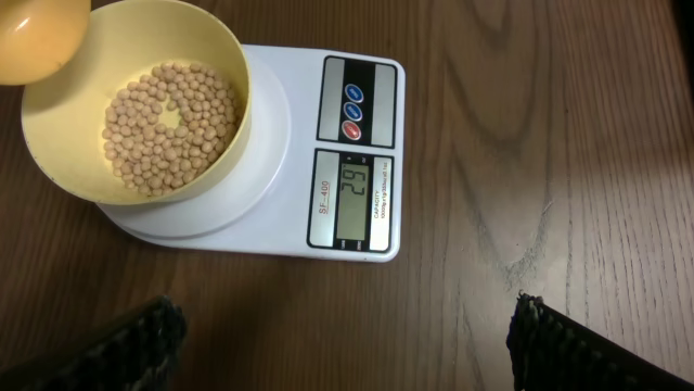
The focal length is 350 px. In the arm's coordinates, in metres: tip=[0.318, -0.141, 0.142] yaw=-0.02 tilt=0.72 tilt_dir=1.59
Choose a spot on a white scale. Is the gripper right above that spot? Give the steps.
White scale: at (305, 201)
Where the gripper would land: (353, 302)
Gap right in the image ≈ -0.032 m
Gap up in the image ≈ 0.065 m
Image right, in the arm's axes = (cos(yaw), sin(yaw)) = (cos(-0.02), sin(-0.02)) = (1.000, -0.020)
Image up, in the arm's axes = (-sin(yaw), cos(yaw)) = (0.020, 1.000)
Move = gap right × image right + gap up × image up = -0.032 × (1.000, -0.020) + 0.065 × (0.020, 1.000) = (-0.031, 0.066) m
New position = tip + move = (0.318, -0.141) + (-0.031, 0.066) = (0.287, -0.075) m
Length of the move = √((-0.031)² + 0.066²) = 0.073 m
Lined up (within 0.02 m)? 0.073 ≥ 0.02, so no
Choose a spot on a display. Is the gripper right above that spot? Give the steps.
Display: at (352, 199)
Where the gripper would land: (353, 302)
Gap right in the image ≈ 0.000 m
Gap up in the image ≈ 0.068 m
Image right, in the arm's axes = (cos(yaw), sin(yaw)) = (cos(-0.02), sin(-0.02)) = (1.000, -0.020)
Image up, in the arm's axes = (-sin(yaw), cos(yaw)) = (0.020, 1.000)
Move = gap right × image right + gap up × image up = 0.000 × (1.000, -0.020) + 0.068 × (0.020, 1.000) = (0.001, 0.068) m
New position = tip + move = (0.318, -0.141) + (0.001, 0.068) = (0.319, -0.073) m
Length of the move = √(0.001² + 0.068²) = 0.068 m
Lined up (within 0.02 m)? 0.068 ≥ 0.02, so no
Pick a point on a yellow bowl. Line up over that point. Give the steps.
Yellow bowl: at (145, 33)
Where the gripper would land: (353, 302)
Gap right in the image ≈ -0.128 m
Gap up in the image ≈ 0.157 m
Image right, in the arm's axes = (cos(yaw), sin(yaw)) = (cos(-0.02), sin(-0.02)) = (1.000, -0.020)
Image up, in the arm's axes = (-sin(yaw), cos(yaw)) = (0.020, 1.000)
Move = gap right × image right + gap up × image up = -0.128 × (1.000, -0.020) + 0.157 × (0.020, 1.000) = (-0.125, 0.160) m
New position = tip + move = (0.318, -0.141) + (-0.125, 0.160) = (0.193, 0.019) m
Length of the move = √((-0.125)² + 0.160²) = 0.203 m
Lined up before the move (within 0.02 m)? 0.203 ≥ 0.02, so no
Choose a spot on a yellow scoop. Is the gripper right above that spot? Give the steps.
Yellow scoop: at (41, 23)
Where the gripper would land: (353, 302)
Gap right in the image ≈ -0.140 m
Gap up in the image ≈ 0.122 m
Image right, in the arm's axes = (cos(yaw), sin(yaw)) = (cos(-0.02), sin(-0.02)) = (1.000, -0.020)
Image up, in the arm's axes = (-sin(yaw), cos(yaw)) = (0.020, 1.000)
Move = gap right × image right + gap up × image up = -0.140 × (1.000, -0.020) + 0.122 × (0.020, 1.000) = (-0.138, 0.125) m
New position = tip + move = (0.318, -0.141) + (-0.138, 0.125) = (0.180, -0.016) m
Length of the move = √((-0.138)² + 0.125²) = 0.186 m
Lined up (within 0.02 m)? 0.186 ≥ 0.02, so no
